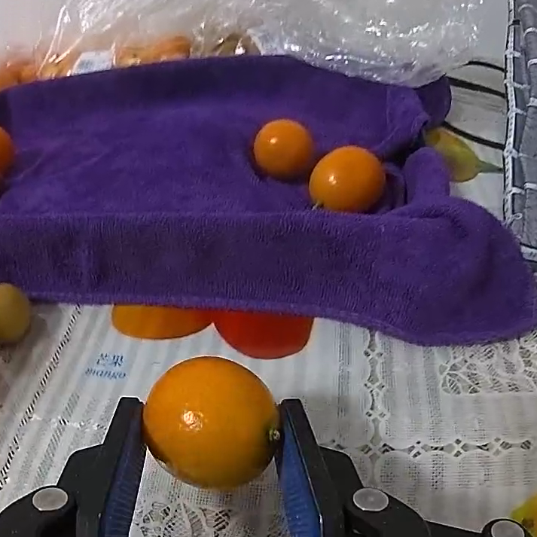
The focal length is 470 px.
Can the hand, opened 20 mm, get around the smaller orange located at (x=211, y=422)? no
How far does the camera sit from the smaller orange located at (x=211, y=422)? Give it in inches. 4.1
